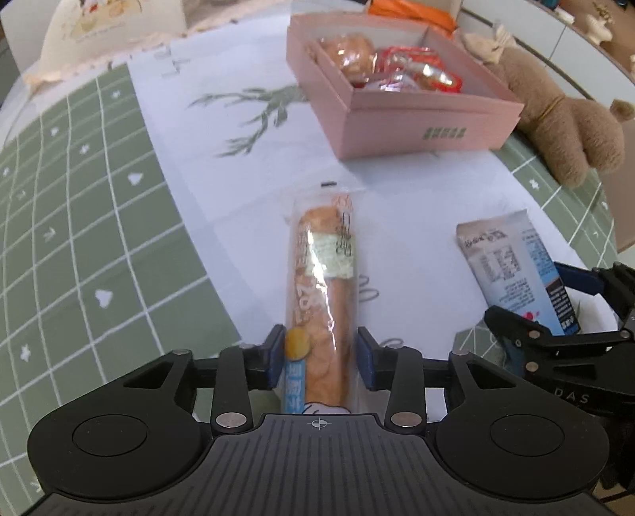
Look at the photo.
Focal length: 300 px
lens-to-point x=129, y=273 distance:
17.6 cm
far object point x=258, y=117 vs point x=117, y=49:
point x=117, y=49
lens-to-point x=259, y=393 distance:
15.0 cm
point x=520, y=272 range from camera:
18.5 cm
